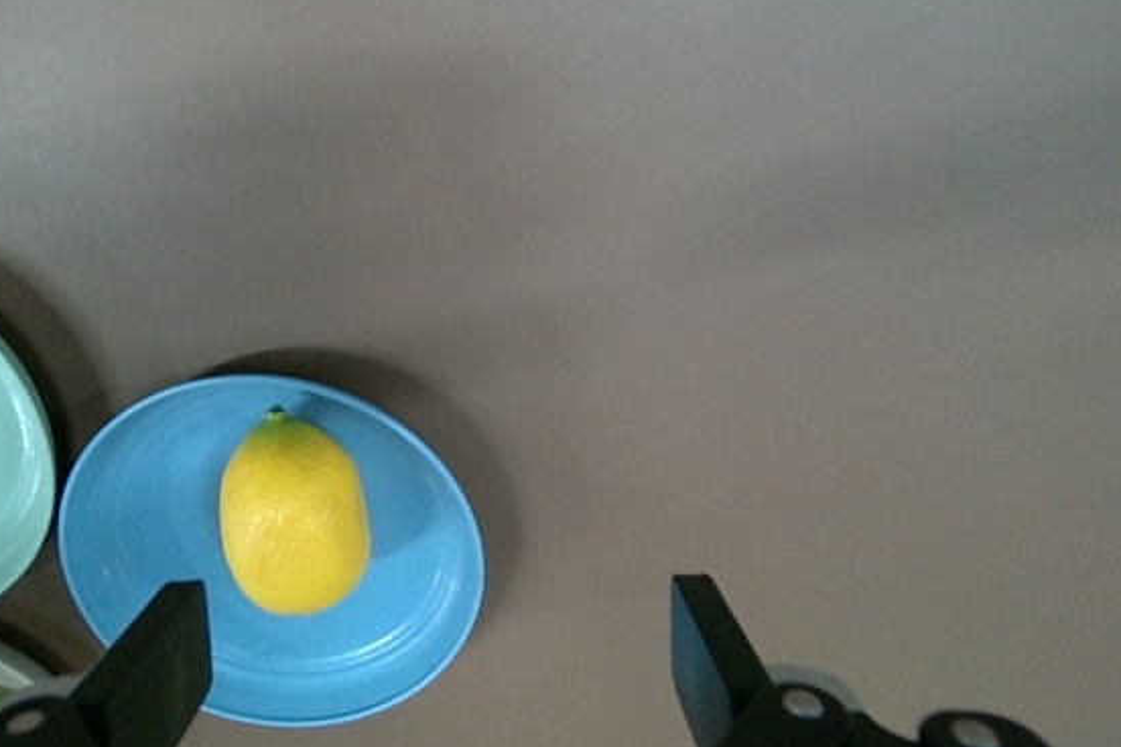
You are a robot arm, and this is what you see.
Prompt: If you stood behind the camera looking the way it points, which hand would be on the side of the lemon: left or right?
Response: left

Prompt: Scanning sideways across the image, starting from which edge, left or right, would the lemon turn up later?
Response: right

